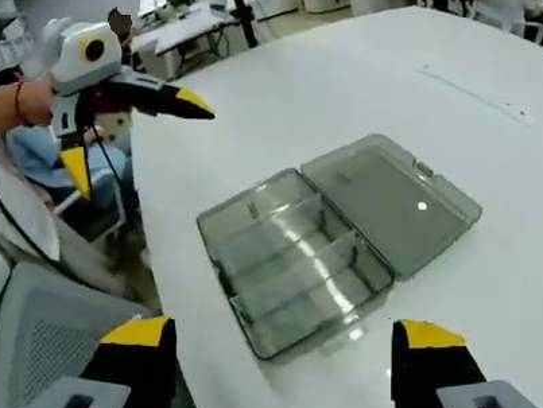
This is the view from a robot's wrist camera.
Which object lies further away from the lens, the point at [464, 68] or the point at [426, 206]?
Farther: the point at [464, 68]
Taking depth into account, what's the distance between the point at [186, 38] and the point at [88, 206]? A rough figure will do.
I'd say 70cm.
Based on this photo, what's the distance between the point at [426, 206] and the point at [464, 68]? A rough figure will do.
Looks like 44cm.
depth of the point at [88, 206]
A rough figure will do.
About 92cm from the camera.
